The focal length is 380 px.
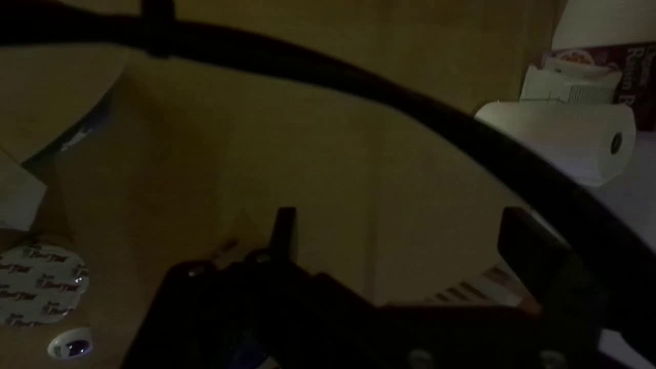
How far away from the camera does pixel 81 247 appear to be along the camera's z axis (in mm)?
510

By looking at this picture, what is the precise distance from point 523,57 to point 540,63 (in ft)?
0.270

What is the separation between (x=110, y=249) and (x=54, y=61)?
0.831 feet

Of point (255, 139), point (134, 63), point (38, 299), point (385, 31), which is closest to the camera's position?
point (38, 299)

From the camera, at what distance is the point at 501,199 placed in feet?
3.447

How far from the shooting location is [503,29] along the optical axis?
929mm

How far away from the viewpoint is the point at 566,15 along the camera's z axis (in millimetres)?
1028

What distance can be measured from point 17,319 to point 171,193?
0.744 ft

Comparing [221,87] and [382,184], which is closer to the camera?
[221,87]

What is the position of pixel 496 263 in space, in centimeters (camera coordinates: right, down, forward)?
(47.9, 22.6, 108.7)

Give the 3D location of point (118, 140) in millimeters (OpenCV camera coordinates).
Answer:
(-289, -62, 513)

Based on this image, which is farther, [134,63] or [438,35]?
[438,35]

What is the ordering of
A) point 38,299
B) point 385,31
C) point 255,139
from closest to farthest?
point 38,299, point 255,139, point 385,31

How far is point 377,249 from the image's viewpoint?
81.8 centimetres

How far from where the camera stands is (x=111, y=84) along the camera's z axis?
1.618 feet

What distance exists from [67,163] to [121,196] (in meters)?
0.075

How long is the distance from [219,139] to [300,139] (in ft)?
0.473

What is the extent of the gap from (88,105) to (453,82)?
2.349 feet

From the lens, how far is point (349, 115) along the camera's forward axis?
71.8 cm

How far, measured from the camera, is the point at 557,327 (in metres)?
0.079

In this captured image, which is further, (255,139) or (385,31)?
(385,31)

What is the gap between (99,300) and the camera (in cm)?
53.3

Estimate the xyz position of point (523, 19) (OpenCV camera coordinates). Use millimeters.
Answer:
(496, -426, 967)
